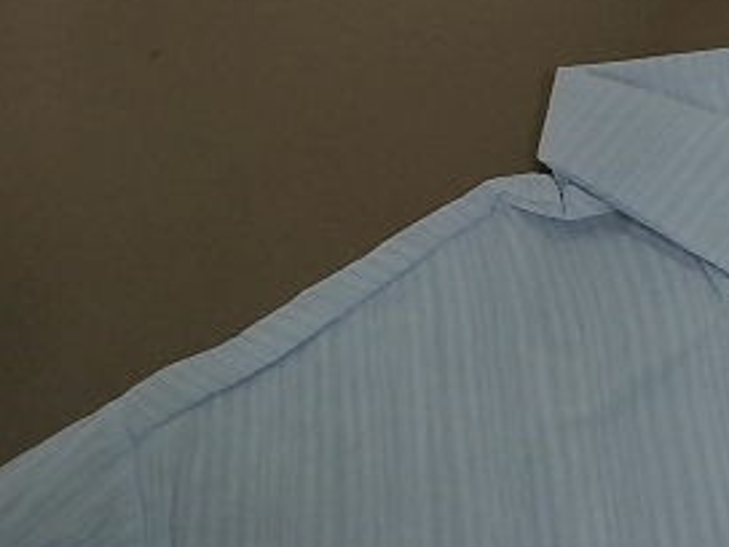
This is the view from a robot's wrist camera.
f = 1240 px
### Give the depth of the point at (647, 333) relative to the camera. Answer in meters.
0.373 meters.

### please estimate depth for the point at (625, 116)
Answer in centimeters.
40.6 centimeters.

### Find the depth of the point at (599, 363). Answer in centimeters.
37.1 centimeters.

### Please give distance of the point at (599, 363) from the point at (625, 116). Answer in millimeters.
87 millimeters.

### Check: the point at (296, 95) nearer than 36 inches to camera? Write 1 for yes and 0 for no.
1

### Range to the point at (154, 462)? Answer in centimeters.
37.7 centimeters.

